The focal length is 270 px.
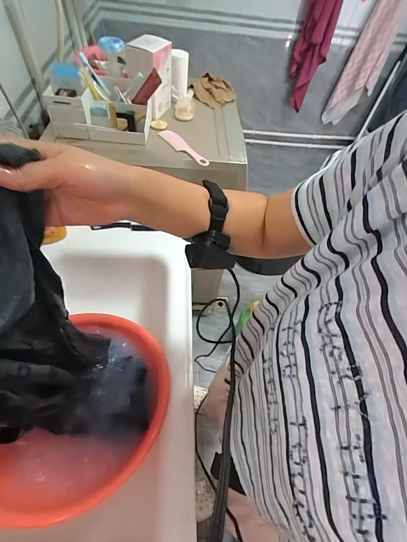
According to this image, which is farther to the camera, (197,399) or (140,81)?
(197,399)

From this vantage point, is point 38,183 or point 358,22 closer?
point 38,183

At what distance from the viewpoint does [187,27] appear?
1417 millimetres

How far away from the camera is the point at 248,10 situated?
1.307 meters

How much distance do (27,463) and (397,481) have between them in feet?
1.907

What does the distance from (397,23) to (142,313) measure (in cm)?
215.6

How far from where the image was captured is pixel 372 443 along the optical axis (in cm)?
17.0

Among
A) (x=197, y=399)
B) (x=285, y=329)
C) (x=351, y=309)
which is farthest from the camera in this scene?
(x=197, y=399)

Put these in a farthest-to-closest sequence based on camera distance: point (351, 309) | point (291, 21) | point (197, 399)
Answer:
point (291, 21), point (197, 399), point (351, 309)

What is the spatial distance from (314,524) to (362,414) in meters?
0.083

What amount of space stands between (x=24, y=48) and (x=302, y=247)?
100.2 centimetres

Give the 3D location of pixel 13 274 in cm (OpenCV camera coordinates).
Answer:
(-15.9, 0.3, 23.0)

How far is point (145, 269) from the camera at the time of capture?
29.97 inches

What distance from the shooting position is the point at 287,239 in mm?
365

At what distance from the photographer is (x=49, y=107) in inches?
27.79

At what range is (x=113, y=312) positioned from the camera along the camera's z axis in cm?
78.5

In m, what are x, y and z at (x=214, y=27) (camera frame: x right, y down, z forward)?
(0.055, -1.258, 1.419)

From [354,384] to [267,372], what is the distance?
87 millimetres

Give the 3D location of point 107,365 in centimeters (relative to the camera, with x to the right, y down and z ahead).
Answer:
(-20.8, 20.5, 59.5)

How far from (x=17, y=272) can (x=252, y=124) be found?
210.4 cm

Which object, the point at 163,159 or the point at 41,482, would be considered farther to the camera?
the point at 163,159

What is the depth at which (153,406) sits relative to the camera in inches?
21.13

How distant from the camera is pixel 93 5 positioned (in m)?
1.339
